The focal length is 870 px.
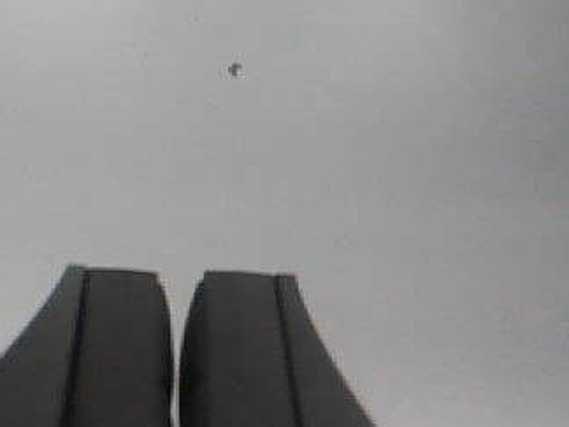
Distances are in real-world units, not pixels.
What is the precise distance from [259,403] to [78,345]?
0.070ft

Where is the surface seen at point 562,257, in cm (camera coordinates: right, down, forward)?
(37.3, 5.6, 127.9)

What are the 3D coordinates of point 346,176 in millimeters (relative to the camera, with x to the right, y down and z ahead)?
(86, -52, 1238)

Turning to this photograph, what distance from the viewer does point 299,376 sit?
0.093m

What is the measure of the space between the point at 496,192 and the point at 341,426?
124.1 centimetres

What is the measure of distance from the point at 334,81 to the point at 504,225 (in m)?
0.309

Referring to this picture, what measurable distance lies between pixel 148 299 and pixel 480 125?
50.33 inches

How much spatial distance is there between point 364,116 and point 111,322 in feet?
3.969

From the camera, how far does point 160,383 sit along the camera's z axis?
0.092 metres

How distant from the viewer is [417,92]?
133.8 cm

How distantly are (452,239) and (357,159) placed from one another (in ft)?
0.543

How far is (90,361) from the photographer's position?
9.2 centimetres

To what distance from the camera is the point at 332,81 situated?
1.306m

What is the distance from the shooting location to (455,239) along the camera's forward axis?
124.1cm

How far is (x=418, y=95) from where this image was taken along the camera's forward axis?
133.5 centimetres

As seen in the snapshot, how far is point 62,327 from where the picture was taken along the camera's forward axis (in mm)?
97

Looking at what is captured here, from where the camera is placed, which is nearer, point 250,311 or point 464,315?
point 250,311

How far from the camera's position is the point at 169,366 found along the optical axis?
3.83 inches

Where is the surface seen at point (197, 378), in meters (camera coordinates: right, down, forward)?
(-0.009, 0.017, 0.092)
